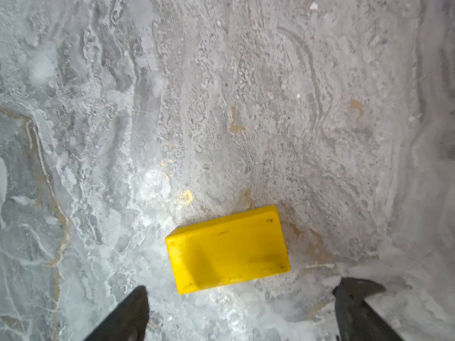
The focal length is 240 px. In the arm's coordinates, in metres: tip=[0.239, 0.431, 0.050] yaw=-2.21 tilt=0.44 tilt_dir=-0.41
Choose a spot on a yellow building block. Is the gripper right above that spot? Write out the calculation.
Yellow building block: pixel (229, 247)
Spot straight below the gripper: (250, 274)
Offset right in the picture ≈ -0.011 m
Offset up in the picture ≈ 0.012 m
Picture right, in the arm's axes = (cos(yaw), sin(yaw)) = (cos(-2.21), sin(-2.21)) = (-0.597, -0.803)
Picture up, in the arm's axes = (-sin(yaw), cos(yaw)) = (0.803, -0.597)
Move = offset right × picture right + offset up × picture up = -0.011 × (-0.597, -0.803) + 0.012 × (0.803, -0.597) = (0.016, 0.002) m
Goal = tip + move = (0.239, 0.431) + (0.016, 0.002) = (0.255, 0.433) m
Length of the move = √(0.016² + 0.002²) = 0.016 m
Lined up (within 0.02 m)? 0.016 < 0.02, so yes
